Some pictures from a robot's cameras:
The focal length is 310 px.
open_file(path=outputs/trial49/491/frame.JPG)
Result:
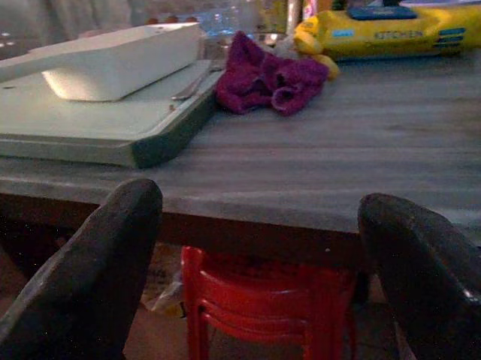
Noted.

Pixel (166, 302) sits ninety-five centimetres from the camera.
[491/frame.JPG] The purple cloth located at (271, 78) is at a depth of thirty-four centimetres.
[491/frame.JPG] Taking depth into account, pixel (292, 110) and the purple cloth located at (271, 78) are six centimetres apart.
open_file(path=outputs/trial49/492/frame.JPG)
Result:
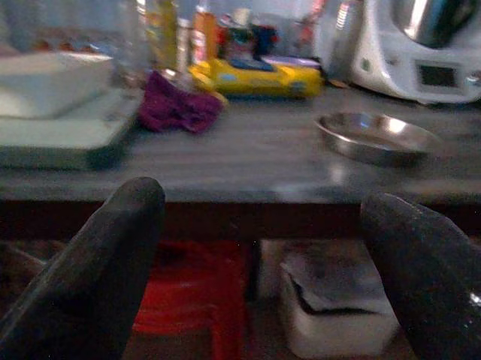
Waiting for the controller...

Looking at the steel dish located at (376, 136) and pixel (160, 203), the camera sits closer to pixel (160, 203).
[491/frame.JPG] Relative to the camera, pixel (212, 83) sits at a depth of thirty-four centimetres.
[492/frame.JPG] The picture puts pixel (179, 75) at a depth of sixty-six centimetres.
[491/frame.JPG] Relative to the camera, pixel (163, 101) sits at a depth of thirty centimetres.
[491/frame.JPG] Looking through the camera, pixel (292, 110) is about thirty centimetres away.
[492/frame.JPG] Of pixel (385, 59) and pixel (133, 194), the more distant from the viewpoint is pixel (385, 59).
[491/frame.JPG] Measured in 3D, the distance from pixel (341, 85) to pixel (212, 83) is sixteen centimetres.
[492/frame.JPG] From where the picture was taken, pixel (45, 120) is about thirty-five centimetres away.
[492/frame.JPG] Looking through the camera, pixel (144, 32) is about seventy-seven centimetres away.
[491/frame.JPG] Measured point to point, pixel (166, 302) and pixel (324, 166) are eighty-eight centimetres apart.
